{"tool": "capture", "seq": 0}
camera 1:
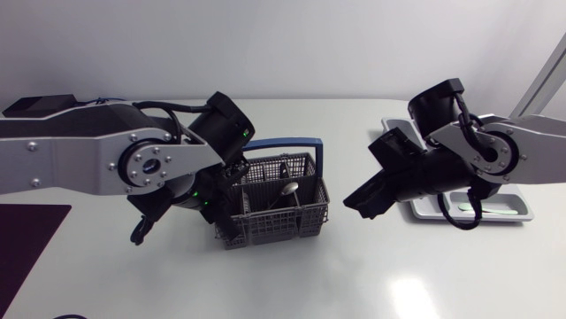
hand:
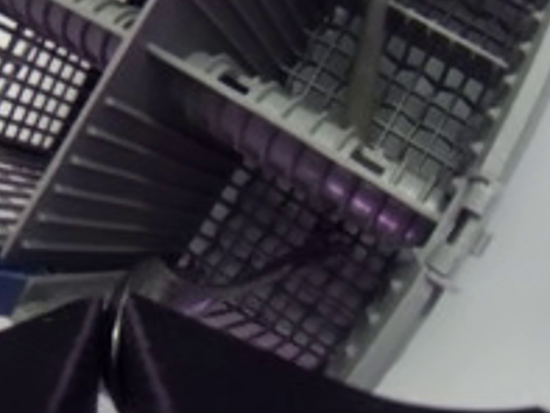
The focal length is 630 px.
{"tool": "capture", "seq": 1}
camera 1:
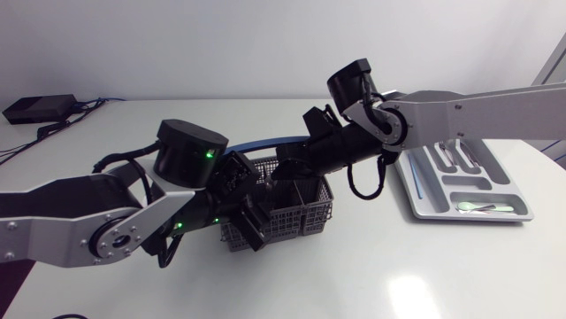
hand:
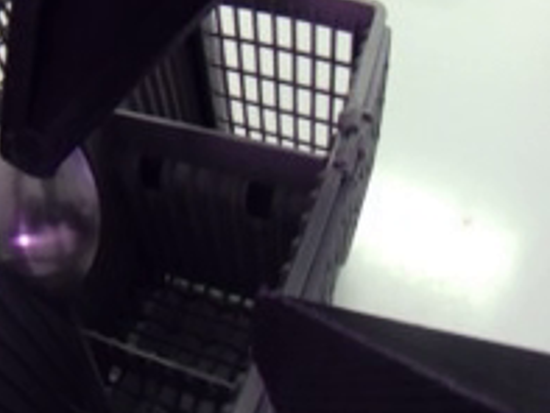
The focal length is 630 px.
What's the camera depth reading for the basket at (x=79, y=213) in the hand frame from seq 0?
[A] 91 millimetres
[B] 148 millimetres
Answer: B
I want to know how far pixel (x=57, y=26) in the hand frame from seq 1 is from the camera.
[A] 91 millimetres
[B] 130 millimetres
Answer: A
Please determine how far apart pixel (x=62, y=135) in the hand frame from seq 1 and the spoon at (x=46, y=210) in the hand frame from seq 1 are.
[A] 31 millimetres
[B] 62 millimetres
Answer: A
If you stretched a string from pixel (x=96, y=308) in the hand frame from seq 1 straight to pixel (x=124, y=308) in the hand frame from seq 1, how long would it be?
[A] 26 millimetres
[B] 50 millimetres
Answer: A
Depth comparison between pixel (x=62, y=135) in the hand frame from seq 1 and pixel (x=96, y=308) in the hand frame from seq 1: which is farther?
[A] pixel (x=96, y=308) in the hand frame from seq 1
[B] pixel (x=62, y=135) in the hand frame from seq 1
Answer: A
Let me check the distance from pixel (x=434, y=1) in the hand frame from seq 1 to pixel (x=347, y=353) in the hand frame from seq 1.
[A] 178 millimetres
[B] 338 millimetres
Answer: B
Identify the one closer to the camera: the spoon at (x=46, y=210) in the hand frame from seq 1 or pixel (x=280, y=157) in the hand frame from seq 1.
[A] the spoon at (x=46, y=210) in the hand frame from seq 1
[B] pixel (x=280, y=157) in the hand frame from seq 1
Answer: A
